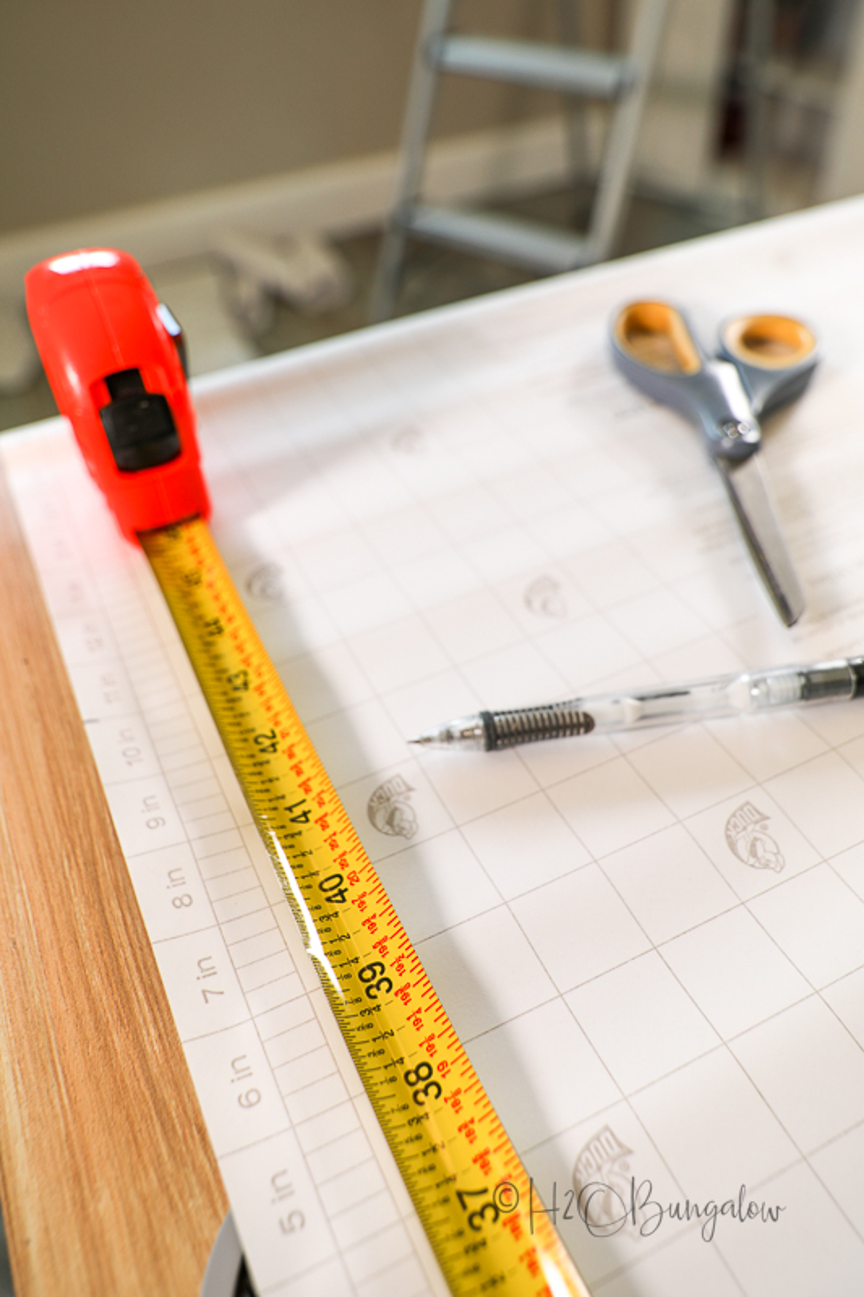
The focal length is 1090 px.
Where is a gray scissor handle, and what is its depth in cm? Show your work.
Position in the image: (686, 376)
Opposite edges: (621, 310), (756, 449)
Span in pixels = √((756 − 621)² + (449 − 310)²) = 194 px
Physical span ≈ 8.0 cm
Distance = focal length × physical span ÷ span in pixels = 1090 × 8.0 ÷ 194 = 44.9 cm
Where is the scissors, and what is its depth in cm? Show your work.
Position in the image: (728, 409)
Opposite edges: (663, 302), (803, 610)
Span in pixels = √((803 − 663)² + (610 − 302)²) = 338 px
Physical span ≈ 13.7 cm
Distance = focal length × physical span ÷ span in pixels = 1090 × 13.7 ÷ 338 = 44.2 cm
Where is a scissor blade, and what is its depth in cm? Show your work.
Position in the image: (762, 535)
Opposite edges: (733, 462), (795, 621)
Span in pixels = √((795 − 733)² + (621 − 462)²) = 171 px
Physical span ≈ 6.1 cm
Distance = focal length × physical span ÷ span in pixels = 1090 × 6.1 ÷ 171 = 38.9 cm
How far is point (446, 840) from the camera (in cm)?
32.4
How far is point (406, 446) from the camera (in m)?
0.446
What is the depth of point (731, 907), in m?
0.310
